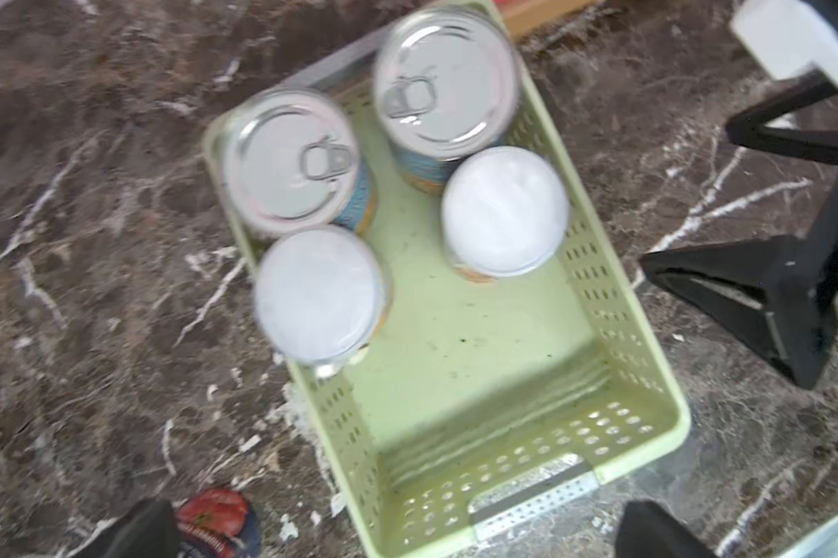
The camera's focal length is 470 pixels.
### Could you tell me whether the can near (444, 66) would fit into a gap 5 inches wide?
yes

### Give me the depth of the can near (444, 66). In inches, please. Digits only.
10.5

